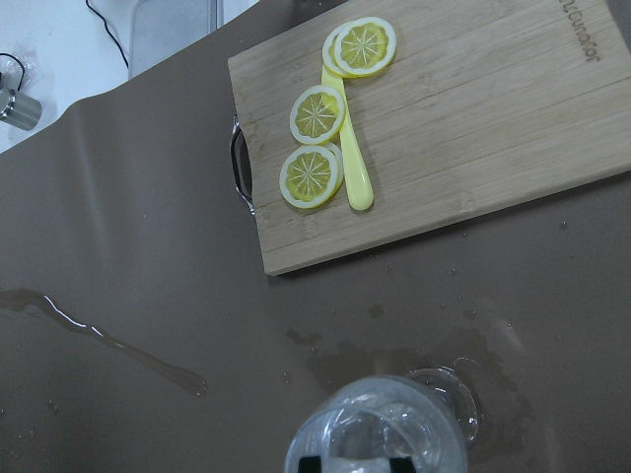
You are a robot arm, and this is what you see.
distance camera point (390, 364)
~0.376 meters
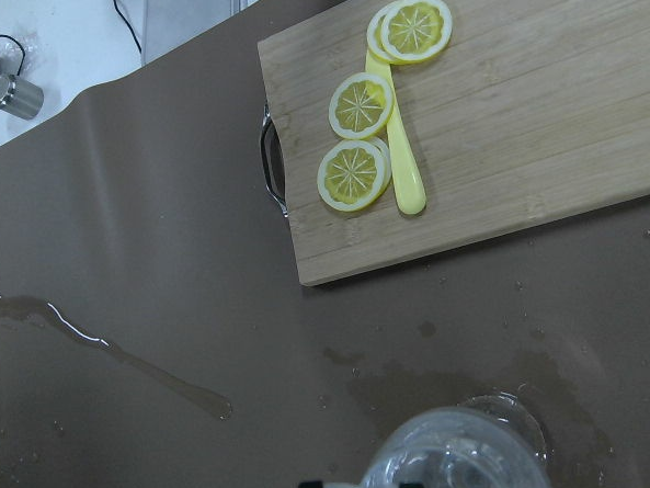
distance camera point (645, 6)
~0.348 meters
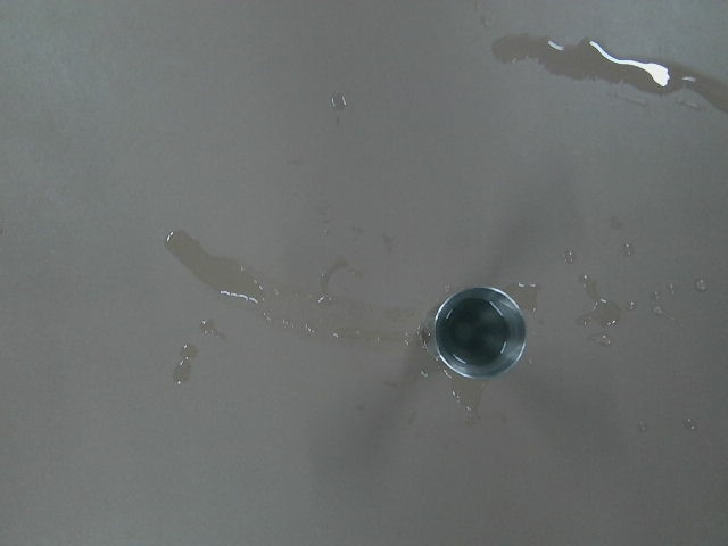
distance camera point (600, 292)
~0.386 meters
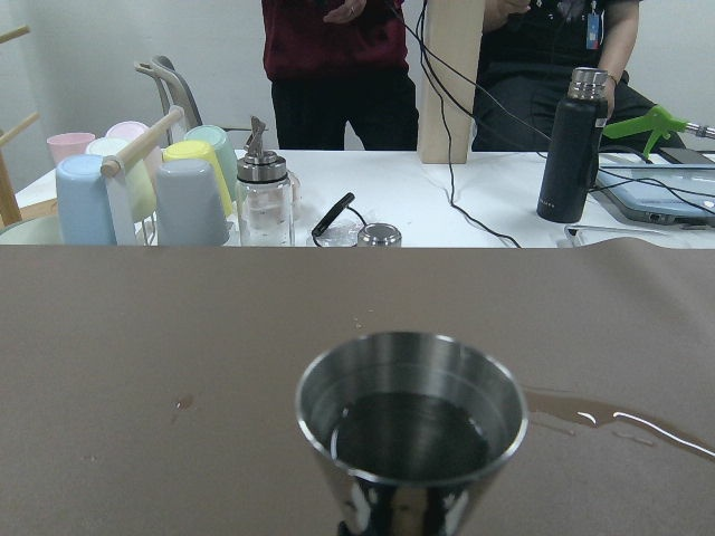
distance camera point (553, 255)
~0.497 meters
